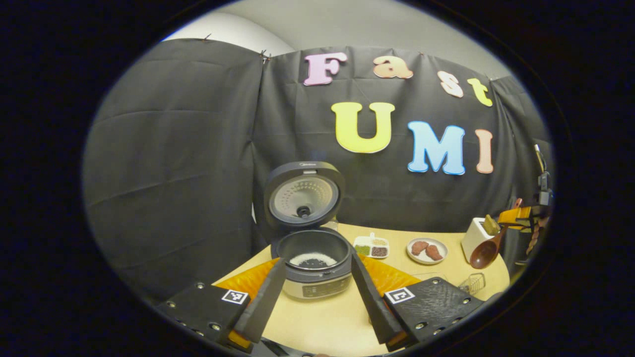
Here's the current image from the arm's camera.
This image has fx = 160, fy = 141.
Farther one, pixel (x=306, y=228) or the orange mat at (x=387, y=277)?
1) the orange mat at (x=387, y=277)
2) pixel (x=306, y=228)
2) pixel (x=306, y=228)
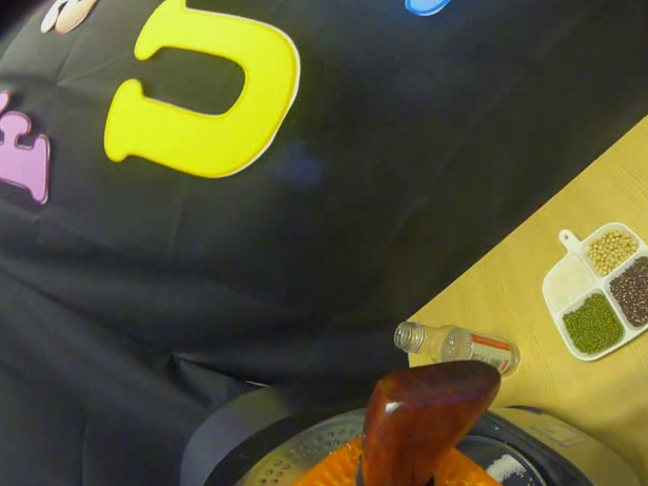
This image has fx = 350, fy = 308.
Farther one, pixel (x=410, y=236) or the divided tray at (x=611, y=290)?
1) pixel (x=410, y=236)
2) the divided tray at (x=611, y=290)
1) pixel (x=410, y=236)
